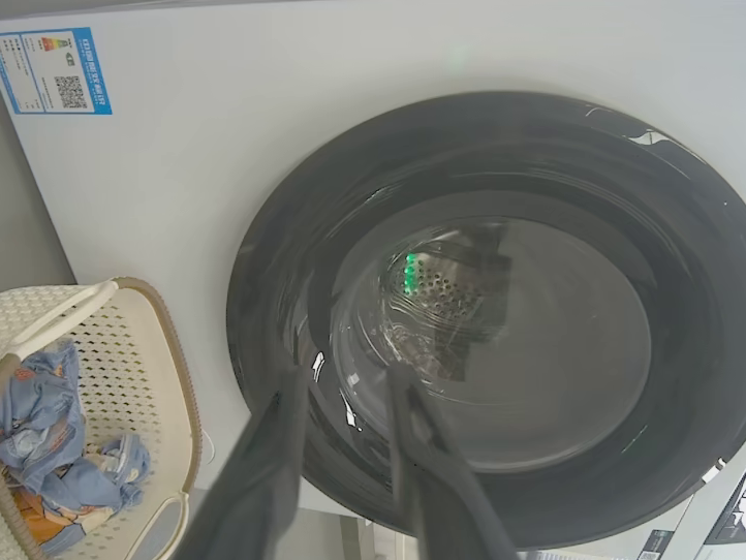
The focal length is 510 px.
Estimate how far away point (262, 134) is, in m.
0.40
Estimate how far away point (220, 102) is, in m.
0.39
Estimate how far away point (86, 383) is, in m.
0.56
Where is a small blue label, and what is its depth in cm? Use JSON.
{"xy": [50, 65], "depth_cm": 40.7}
